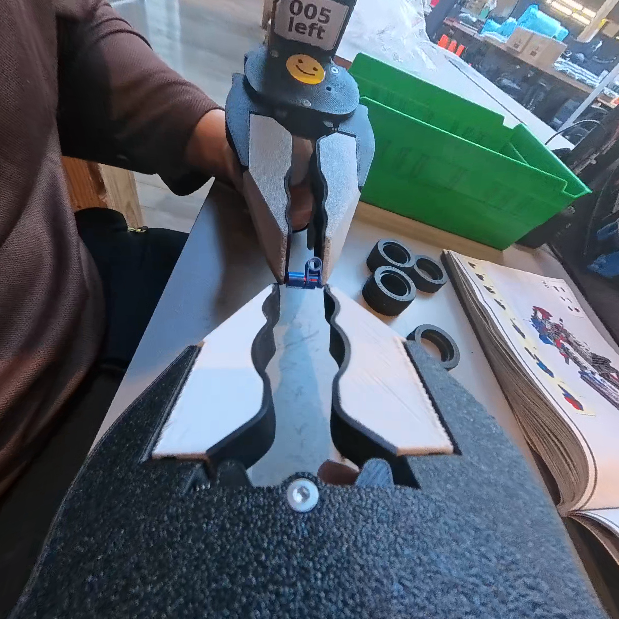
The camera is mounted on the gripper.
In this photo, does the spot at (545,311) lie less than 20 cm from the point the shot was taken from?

no

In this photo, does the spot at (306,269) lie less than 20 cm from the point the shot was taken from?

yes

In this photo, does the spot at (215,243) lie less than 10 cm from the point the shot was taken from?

no

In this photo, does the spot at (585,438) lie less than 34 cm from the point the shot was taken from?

yes

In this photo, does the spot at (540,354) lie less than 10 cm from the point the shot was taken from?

no

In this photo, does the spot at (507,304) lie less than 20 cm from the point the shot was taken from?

no

